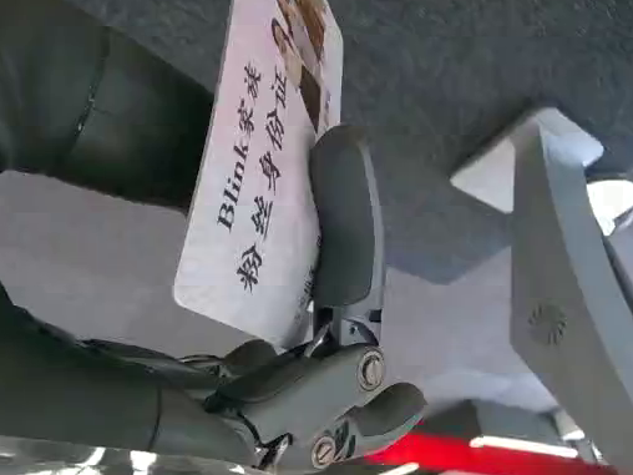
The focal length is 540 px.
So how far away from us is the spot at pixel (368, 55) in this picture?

117.5 centimetres

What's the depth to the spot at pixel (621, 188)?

160.2 centimetres

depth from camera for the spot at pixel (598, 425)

97.3 centimetres

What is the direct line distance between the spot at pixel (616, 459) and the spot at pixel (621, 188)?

95.2 centimetres

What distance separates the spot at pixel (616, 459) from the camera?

92.6 centimetres

